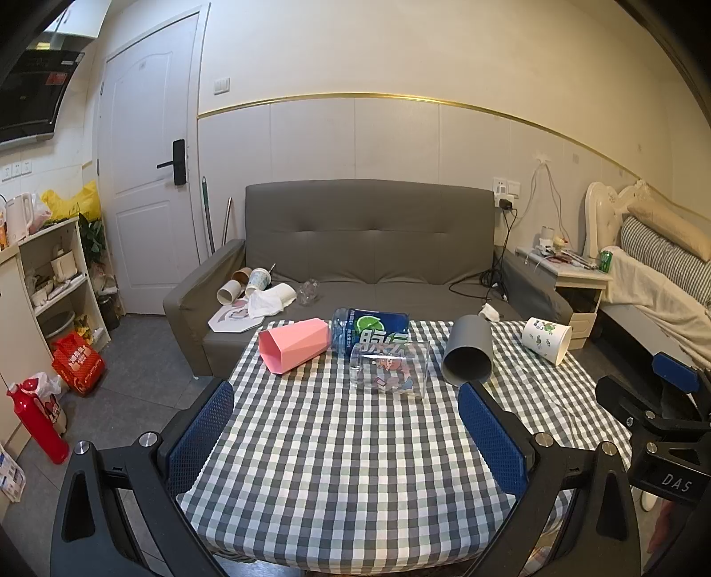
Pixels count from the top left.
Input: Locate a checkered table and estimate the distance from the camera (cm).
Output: x=337, y=465, 24 centimeters
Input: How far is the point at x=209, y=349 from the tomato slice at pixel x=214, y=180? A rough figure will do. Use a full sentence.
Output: I can't tell, because I don't see any tomato slice.
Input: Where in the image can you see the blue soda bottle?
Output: x=371, y=336
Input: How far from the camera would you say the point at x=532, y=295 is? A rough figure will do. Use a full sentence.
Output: The camera depth at the point at x=532, y=295 is 87 centimeters.
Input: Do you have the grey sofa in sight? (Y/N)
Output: Y
